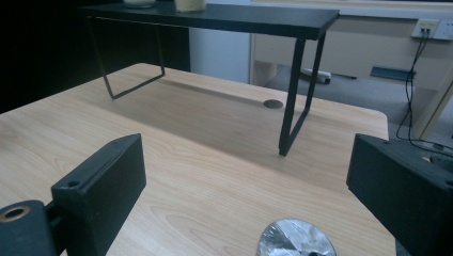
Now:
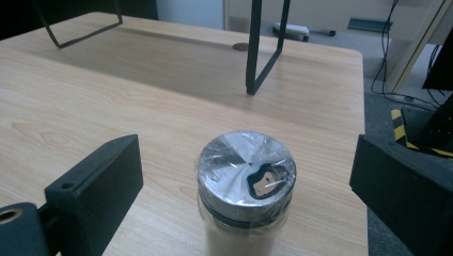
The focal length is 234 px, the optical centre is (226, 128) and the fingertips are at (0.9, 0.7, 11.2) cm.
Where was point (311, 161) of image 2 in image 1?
[342, 229]
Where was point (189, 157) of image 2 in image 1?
[230, 217]
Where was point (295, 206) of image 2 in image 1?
out of view
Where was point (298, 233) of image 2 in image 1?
out of view
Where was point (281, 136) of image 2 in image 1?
[313, 200]
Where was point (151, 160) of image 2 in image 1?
[195, 217]
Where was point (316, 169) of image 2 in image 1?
[347, 238]
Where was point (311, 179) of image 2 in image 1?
[342, 249]
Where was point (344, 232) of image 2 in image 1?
out of view
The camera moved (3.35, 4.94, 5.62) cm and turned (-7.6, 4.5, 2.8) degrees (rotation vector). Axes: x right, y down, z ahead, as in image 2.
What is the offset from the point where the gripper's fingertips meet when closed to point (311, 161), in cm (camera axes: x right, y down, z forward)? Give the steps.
Same point in image 1: (342, 229)
Lens distortion: small, but the parallax is too slight for a reliable depth
Estimated depth ≈ 30.7 cm
Right of the camera = (x − centre x) × depth / focal length = (311 − 226) × 30.7 / 234 = 11.2 cm
Down from the camera = (y − centre y) × depth / focal length = (161 − 128) × 30.7 / 234 = 4.3 cm
Offset = (right, down, depth) − fingertips = (11.2, 4.3, 30.7) − (0.9, 0.7, 11.2) = (10.3, 3.6, 19.5) cm
Is that point where the fingertips would close? no
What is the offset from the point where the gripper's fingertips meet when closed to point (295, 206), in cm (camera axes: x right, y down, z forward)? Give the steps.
Same point in image 1: out of view, so can't triangulate
Estimated depth ≈ 25.7 cm
Right of the camera = (x − centre x) × depth / focal length = (295 − 226) × 25.7 / 234 = 7.6 cm
Down from the camera = (y − centre y) × depth / focal length = (206 − 128) × 25.7 / 234 = 8.6 cm
Offset = (right, down, depth) − fingertips = (7.6, 8.6, 25.7) − (0.9, 0.7, 11.2) = (6.7, 7.9, 14.5) cm
Is that point where the fingertips would close? no
